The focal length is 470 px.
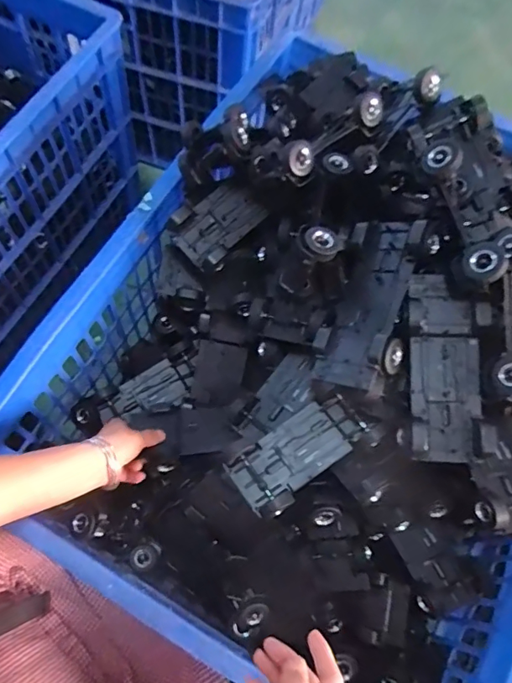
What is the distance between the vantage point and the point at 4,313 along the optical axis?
0.830 metres

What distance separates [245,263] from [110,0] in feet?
1.935

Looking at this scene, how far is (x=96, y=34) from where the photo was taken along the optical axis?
0.768 meters

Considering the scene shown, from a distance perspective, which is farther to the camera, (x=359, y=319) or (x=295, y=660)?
(x=359, y=319)

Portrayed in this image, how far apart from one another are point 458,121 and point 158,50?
600mm

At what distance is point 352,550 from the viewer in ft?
1.944

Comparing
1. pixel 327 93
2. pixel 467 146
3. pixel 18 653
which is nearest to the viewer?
pixel 18 653

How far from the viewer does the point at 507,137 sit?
29.61 inches

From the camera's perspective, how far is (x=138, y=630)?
536 millimetres

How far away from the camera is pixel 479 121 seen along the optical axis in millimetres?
623

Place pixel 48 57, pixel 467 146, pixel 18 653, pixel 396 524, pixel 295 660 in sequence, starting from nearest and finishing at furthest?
pixel 295 660 < pixel 18 653 < pixel 396 524 < pixel 467 146 < pixel 48 57

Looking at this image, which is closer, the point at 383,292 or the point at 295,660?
the point at 295,660

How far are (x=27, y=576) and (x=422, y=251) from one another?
0.565 m

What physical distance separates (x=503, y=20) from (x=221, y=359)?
4.762ft

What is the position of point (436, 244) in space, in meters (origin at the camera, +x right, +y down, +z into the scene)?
(0.189, -0.098, 0.536)

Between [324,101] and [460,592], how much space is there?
2.196ft

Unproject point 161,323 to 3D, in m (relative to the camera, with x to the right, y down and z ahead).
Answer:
(-0.144, -0.024, 0.713)

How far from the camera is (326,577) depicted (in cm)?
59.9

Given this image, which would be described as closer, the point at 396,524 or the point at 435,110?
the point at 396,524

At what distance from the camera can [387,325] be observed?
50.8cm

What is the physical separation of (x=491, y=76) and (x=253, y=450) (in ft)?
4.356

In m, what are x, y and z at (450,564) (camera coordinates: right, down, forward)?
(0.238, 0.277, 0.579)

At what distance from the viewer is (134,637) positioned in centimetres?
52.8
